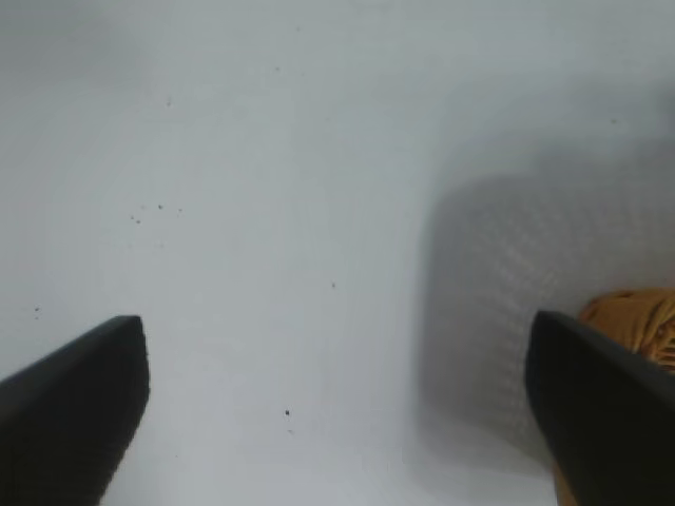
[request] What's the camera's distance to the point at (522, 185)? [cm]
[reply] ~31 centimetres
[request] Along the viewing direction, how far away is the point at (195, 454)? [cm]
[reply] ~32 centimetres
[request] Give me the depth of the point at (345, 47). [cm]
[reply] ~28 centimetres
